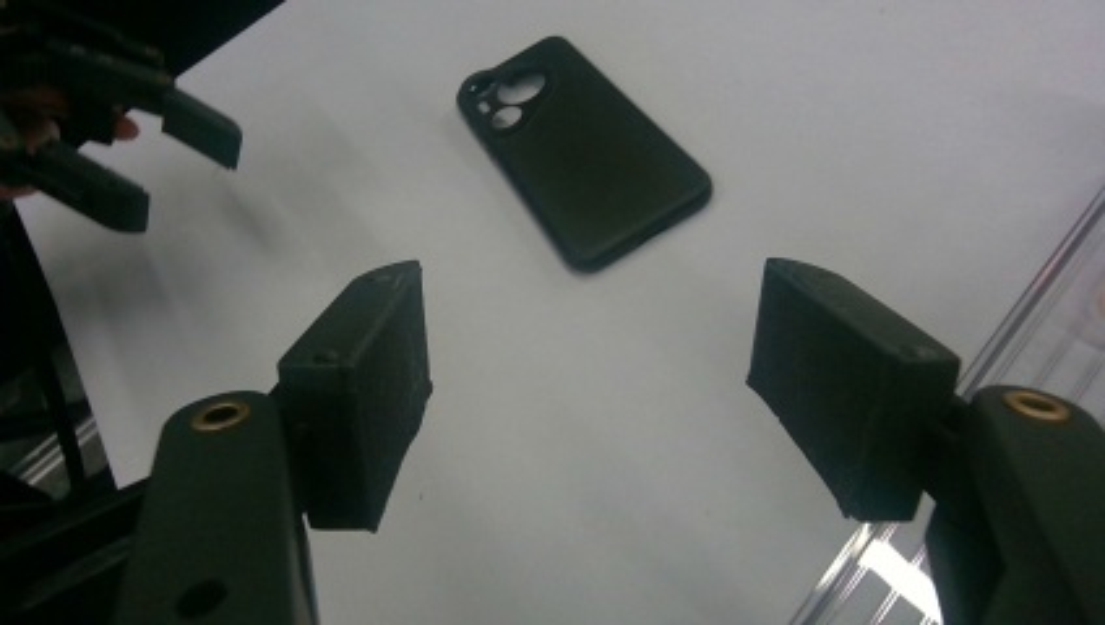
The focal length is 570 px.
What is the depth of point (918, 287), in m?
0.213
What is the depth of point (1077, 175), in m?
0.218
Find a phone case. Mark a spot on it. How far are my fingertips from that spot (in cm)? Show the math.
Where the fingertips would meet: pixel (595, 355), depth ≈ 11.2 cm
Phone case: pixel (603, 175), depth ≈ 27.5 cm
Forward = object depth - fingertip depth = 27.5 - 11.2 = 16.3 cm
Right of the fingertips ≈ 1.7 cm
Down from the fingertips ≈ -7.5 cm
Distance = sqrt(forward^2 + right^2 + down^2) = sqrt(16.3^2 + 1.7^2 + (-7.5)^2) = 18.0 cm
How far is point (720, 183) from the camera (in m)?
0.264
